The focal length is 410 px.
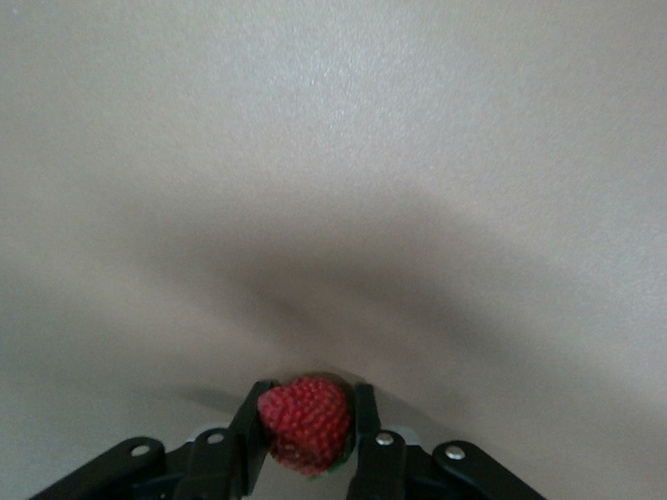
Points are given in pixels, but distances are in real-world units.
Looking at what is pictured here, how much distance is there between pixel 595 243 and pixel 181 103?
15.2 cm

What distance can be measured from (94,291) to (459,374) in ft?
0.464

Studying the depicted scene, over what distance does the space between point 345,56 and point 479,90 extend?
4.6 cm

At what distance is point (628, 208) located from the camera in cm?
13.9

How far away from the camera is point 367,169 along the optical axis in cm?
13.9

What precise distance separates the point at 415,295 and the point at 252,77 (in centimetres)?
9.4

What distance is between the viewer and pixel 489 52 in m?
0.131

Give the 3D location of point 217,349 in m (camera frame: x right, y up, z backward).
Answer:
(-0.046, -0.036, -0.154)

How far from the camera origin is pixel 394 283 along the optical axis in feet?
0.481

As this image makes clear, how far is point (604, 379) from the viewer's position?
0.151m

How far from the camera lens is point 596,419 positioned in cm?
15.4

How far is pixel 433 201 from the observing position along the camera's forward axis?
14.1 centimetres

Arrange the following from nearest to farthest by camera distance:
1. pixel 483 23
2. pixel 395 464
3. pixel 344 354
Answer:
pixel 395 464
pixel 483 23
pixel 344 354

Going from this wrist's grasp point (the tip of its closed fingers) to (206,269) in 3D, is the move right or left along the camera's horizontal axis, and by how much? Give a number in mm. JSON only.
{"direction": "left", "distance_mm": 37}

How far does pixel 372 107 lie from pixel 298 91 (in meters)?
0.025

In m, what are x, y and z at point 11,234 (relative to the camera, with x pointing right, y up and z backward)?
(-0.120, 0.007, -0.148)

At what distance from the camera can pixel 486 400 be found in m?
0.155

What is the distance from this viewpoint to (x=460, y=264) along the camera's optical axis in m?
0.145

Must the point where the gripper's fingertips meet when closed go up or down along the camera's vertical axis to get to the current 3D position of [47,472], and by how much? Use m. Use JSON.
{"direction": "down", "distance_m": 0.029}

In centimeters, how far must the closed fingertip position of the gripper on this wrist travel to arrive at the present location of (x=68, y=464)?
10.4

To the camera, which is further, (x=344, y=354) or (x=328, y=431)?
(x=344, y=354)

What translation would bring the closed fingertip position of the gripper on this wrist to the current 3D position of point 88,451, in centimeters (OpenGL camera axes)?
(-9.2, -1.9, -0.1)

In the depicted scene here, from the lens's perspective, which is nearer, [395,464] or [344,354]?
[395,464]

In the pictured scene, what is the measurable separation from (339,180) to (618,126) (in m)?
0.095

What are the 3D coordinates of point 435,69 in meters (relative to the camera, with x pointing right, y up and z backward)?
(0.032, 0.061, -0.132)

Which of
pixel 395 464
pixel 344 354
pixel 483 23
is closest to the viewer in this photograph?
pixel 395 464
